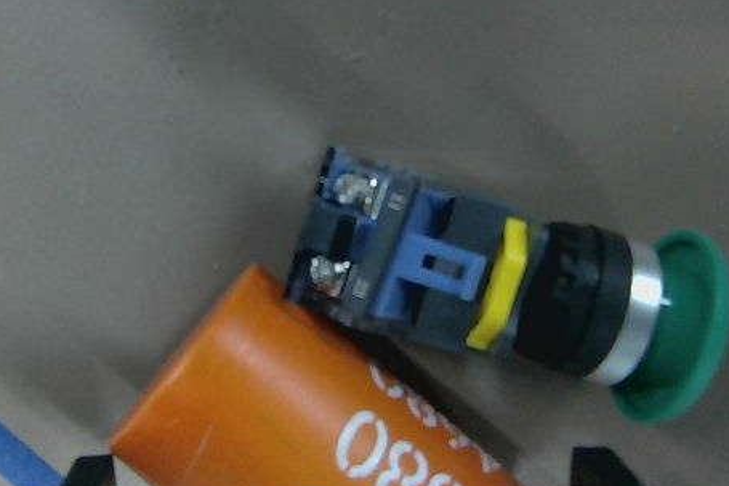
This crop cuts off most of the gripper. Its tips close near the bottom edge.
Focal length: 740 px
Is the fingertip distance to the orange cylinder seen at <327, 475> shorter than 6.8 centimetres? Reply YES or NO.
YES.
